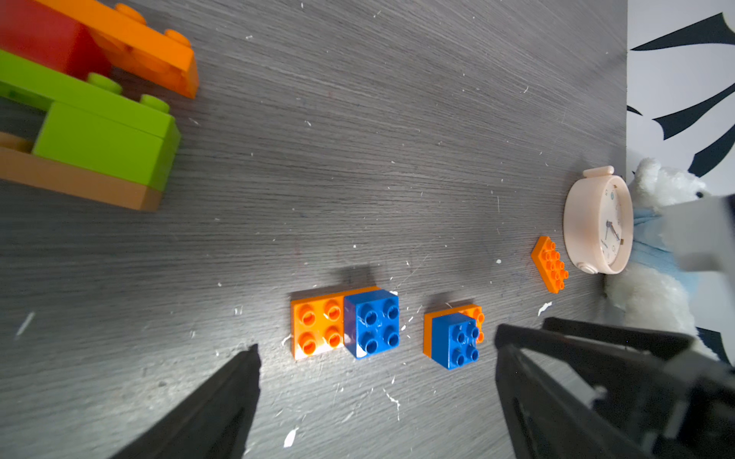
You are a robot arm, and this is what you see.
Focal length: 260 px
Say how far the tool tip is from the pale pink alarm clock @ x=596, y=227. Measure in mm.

351

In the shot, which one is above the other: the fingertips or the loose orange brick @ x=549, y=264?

the loose orange brick @ x=549, y=264

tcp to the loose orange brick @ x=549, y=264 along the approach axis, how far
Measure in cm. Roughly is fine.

19

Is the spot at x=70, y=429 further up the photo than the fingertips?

no

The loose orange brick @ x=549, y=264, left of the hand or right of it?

right

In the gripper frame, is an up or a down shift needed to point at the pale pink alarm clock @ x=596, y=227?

down

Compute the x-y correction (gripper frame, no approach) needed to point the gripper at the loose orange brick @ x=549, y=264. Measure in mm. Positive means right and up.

(210, -92)

